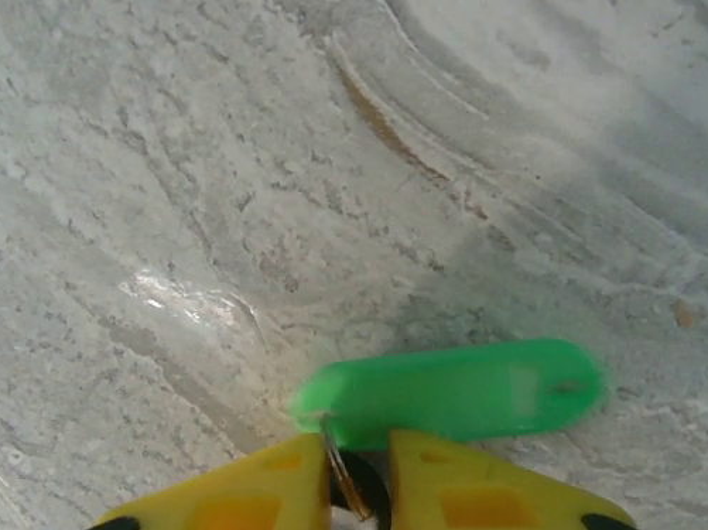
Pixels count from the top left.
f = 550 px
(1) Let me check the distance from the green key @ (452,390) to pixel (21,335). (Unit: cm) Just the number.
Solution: 7.7
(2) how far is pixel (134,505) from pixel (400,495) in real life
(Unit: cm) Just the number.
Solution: 3.4
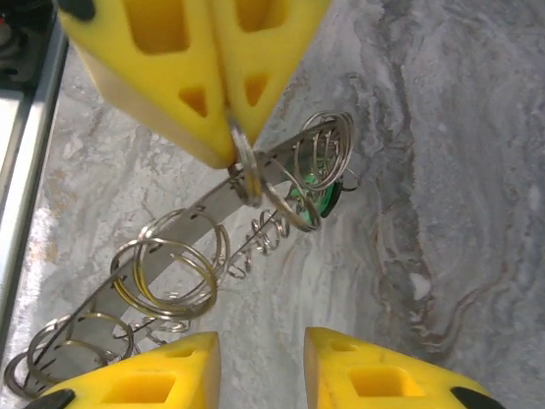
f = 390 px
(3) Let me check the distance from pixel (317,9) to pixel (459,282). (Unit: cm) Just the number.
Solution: 30.8
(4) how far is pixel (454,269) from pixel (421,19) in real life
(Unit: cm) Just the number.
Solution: 32.4
